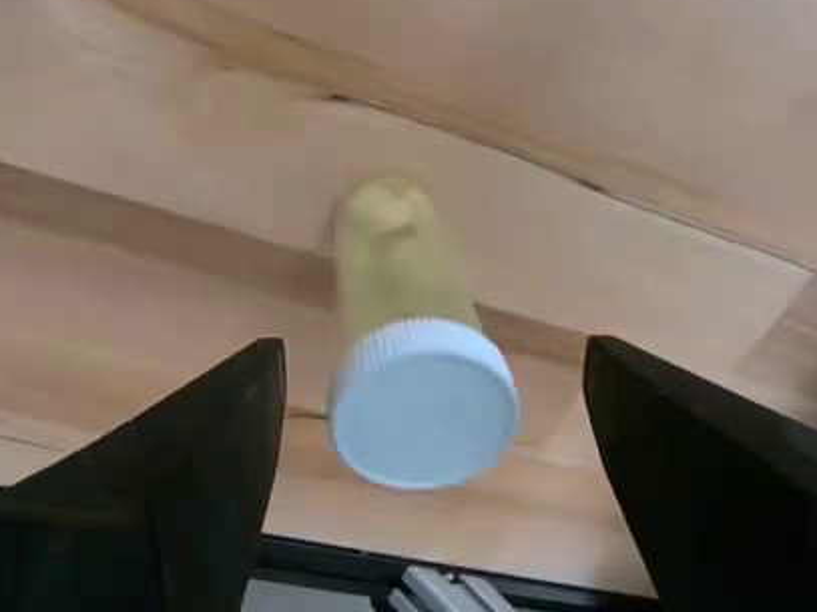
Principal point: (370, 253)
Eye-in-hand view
Measured from the camera, what are the coordinates of the bottle along x forward, y right, z up? Please use cm.
Answer: 10.0, 0.3, -0.6
